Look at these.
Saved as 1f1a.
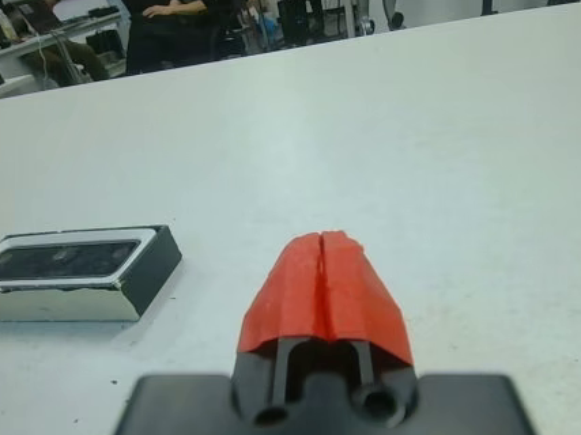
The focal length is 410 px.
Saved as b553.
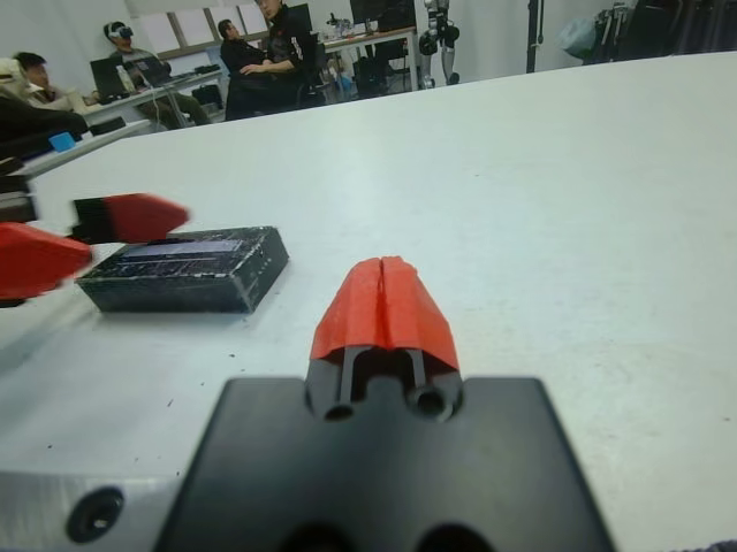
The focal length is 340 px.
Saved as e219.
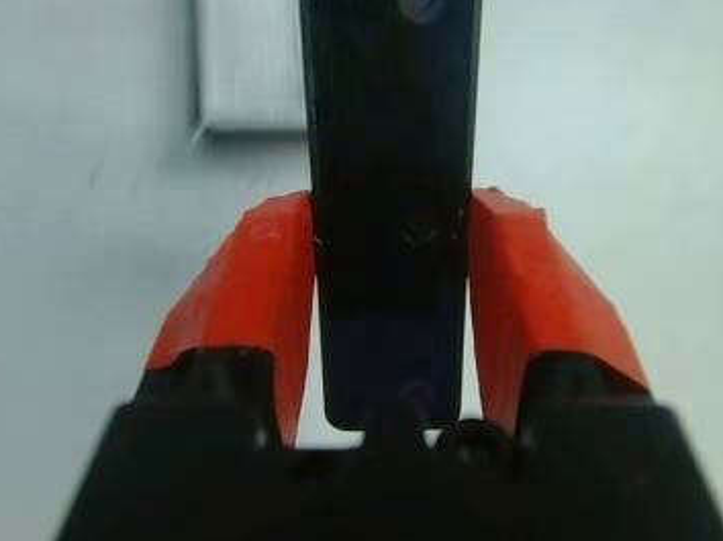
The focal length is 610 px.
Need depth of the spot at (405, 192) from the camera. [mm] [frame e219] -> around 112 mm
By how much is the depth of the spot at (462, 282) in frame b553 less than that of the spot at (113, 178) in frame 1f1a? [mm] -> 180 mm
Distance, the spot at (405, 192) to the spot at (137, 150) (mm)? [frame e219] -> around 113 mm
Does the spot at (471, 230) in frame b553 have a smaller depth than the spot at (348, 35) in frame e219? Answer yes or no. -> no
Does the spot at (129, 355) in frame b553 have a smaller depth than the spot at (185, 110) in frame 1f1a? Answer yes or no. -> yes
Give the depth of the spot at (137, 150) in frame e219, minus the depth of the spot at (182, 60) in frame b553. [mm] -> -2749 mm
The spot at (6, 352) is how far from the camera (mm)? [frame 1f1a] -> around 184 mm
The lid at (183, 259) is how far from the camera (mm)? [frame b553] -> around 201 mm
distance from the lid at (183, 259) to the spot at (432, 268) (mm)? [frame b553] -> around 145 mm
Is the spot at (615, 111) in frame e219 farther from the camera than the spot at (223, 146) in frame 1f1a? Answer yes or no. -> no
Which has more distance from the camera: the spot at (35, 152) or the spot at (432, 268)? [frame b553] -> the spot at (35, 152)
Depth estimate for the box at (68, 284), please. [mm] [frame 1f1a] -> around 184 mm
